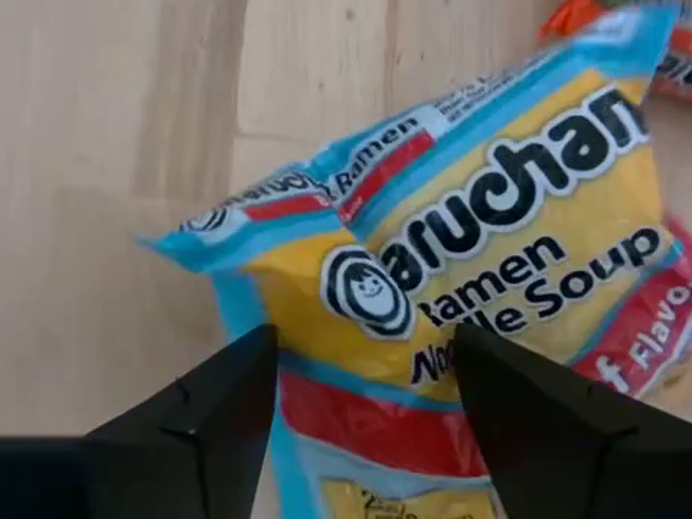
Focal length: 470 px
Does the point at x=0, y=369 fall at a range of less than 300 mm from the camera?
Yes
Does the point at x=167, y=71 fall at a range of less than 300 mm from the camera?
Yes
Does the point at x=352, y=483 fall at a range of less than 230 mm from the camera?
Yes
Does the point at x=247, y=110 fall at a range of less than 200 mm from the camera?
Yes
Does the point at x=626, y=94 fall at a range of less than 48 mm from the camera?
No
